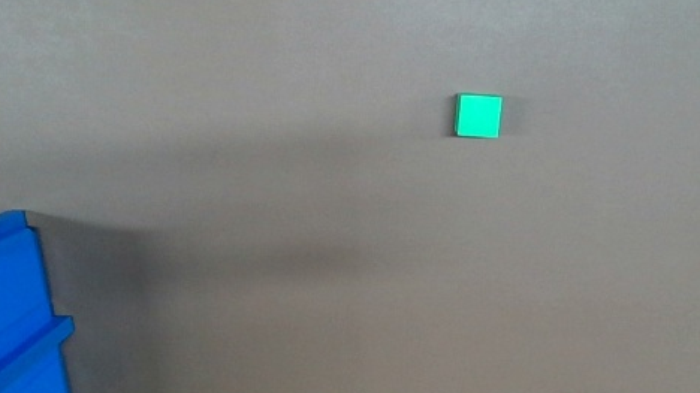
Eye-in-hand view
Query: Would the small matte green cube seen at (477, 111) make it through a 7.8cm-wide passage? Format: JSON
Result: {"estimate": true}
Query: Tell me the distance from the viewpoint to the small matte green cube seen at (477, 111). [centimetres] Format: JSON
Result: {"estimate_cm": 50.0}
